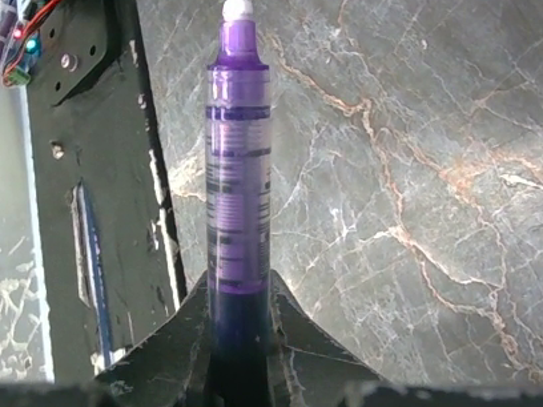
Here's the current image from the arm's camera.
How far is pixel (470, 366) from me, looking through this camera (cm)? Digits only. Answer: 17.4
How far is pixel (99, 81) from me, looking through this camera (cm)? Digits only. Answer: 33.2
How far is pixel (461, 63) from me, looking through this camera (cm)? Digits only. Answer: 18.8
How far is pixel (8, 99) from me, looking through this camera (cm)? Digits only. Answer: 41.3
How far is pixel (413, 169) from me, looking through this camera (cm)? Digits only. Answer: 19.5
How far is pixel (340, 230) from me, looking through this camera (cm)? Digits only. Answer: 21.1
